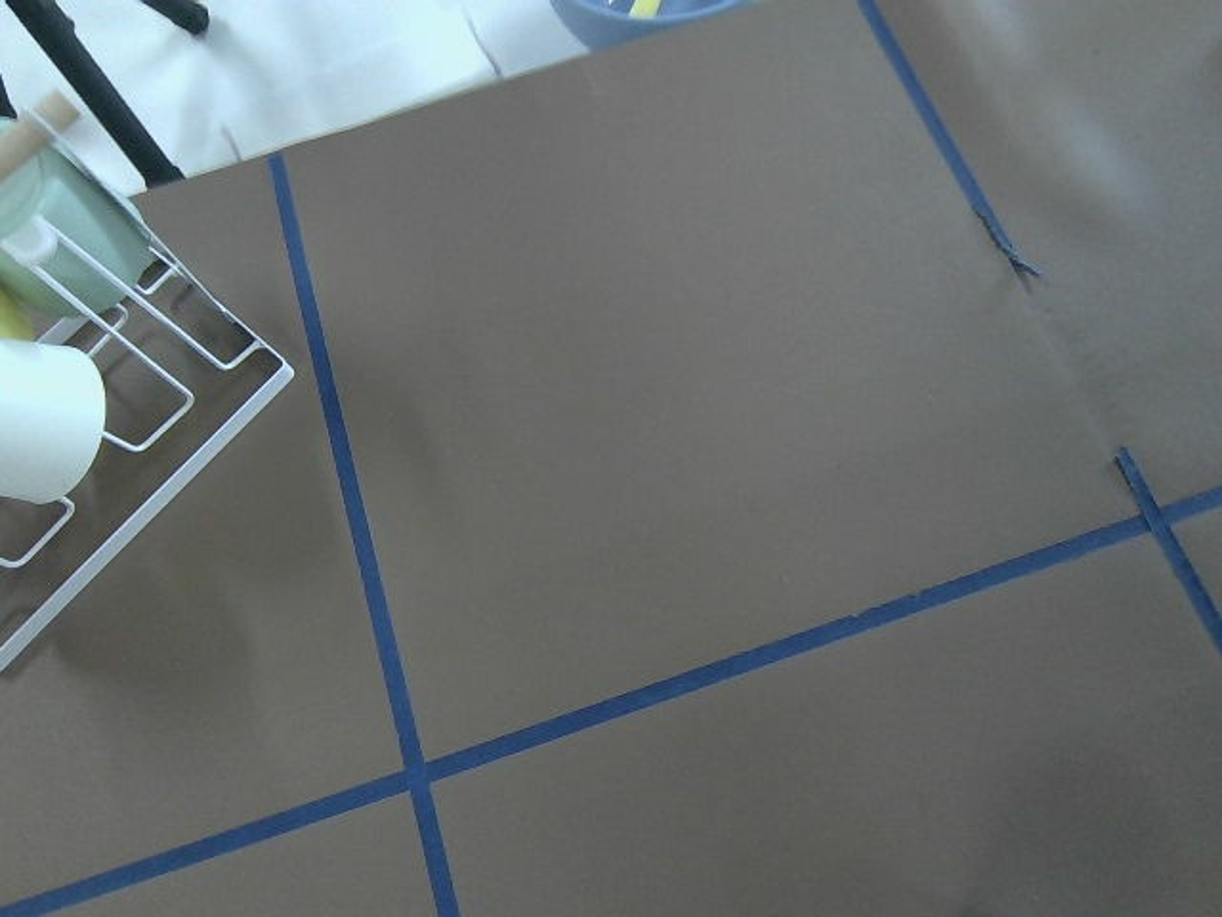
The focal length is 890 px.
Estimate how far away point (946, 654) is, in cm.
44.5
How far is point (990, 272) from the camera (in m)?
0.52
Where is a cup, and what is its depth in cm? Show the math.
Pixel: (52, 396)
Opposite edges: (52, 344), (52, 501)
Size in the image = 501 - 344 = 157 px
True size: about 7.2 cm
Depth = focal length * true size / size in the image = 890 * 7.2 / 157 = 40.8 cm
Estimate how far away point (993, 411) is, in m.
0.49
